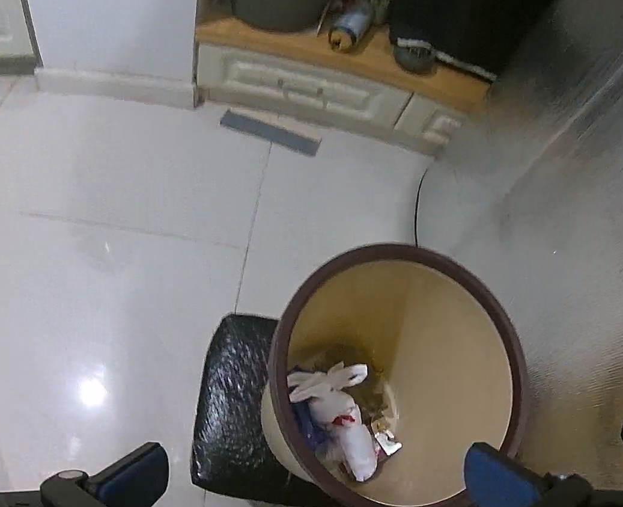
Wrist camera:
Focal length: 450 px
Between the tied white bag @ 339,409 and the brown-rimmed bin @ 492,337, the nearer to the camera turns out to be the brown-rimmed bin.
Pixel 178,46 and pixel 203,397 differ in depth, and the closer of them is pixel 203,397.
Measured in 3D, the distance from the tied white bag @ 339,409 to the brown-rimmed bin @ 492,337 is twenty centimetres.
